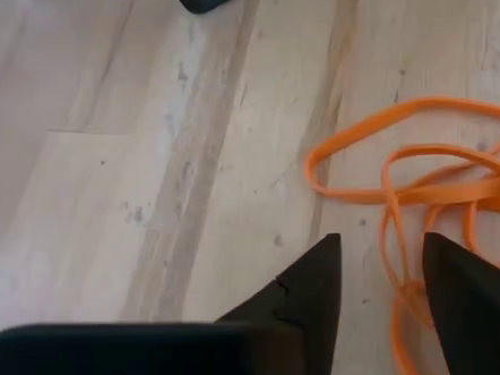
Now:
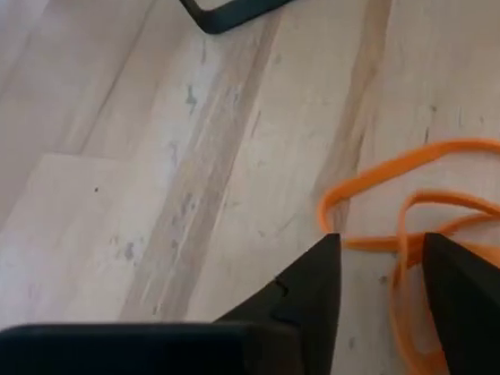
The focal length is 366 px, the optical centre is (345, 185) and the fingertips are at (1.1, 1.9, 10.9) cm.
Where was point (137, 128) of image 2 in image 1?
[135, 105]
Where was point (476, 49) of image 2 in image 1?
[440, 17]
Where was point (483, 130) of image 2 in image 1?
[446, 90]
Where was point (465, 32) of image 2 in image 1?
[429, 1]
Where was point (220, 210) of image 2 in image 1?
[216, 173]
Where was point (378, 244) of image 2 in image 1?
[361, 194]
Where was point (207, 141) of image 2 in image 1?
[200, 112]
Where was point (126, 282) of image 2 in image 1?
[138, 242]
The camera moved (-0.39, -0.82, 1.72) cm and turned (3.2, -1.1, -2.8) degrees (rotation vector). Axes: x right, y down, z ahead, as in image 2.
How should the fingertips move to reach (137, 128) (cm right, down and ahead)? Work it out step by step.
Same point in image 1: (135, 105)
Lens distortion: small
Corrected for the turn = (135, 105) rotated by (-3.2, 1.1, 2.8) degrees = (150, 117)
Disparity in x = 150 - 137 = 13 px
Pixels from centre = 150 - 345 = -195 px
Depth = (focal length * move right - pixels from centre * move ahead) / disparity = (366 * (-0.39) - (-195) * 1.72) / 13 = (-142.74 - (-335.4)) / 13 = 192.66 / 13 = 14.8 cm
Right of the camera = (x - centre x) * depth / focal length = (137 - 345) * 14.8 / 366 = -8.4 cm
Down from the camera = (y - centre y) * depth / focal length = (128 - 185) * 14.8 / 366 = -2.3 cm
From the fingertips = (right, down, depth) - fingertips = (-8.4, -2.3, 14.8) - (1.1, 1.9, 10.9) = (-9.5, -4.2, 3.9) cm
Between the fingers? no
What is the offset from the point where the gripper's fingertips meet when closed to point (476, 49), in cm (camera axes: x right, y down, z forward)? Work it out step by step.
Same point in image 1: (440, 17)
Lens distortion: small
Corrected for the turn = (440, 17) rotated by (-3.2, 1.1, 2.8) degrees = (453, 45)
Disparity in x = 453 - 476 = -23 px
Pixels from centre = 453 - 345 = 108 px
Depth = (focal length * move right - pixels from centre * move ahead) / disparity = (366 * (-0.39) - 108 * 1.72) / (-23) = (-142.74 - 185.76) / (-23) = -328.5 / (-23) = 14.3 cm
Right of the camera = (x - centre x) * depth / focal length = (476 - 345) * 14.3 / 366 = 5.1 cm
Down from the camera = (y - centre y) * depth / focal length = (49 - 185) * 14.3 / 366 = -5.3 cm
From the fingertips = (right, down, depth) - fingertips = (5.1, -5.3, 14.3) - (1.1, 1.9, 10.9) = (4.0, -7.2, 3.4) cm
Between the fingers? no
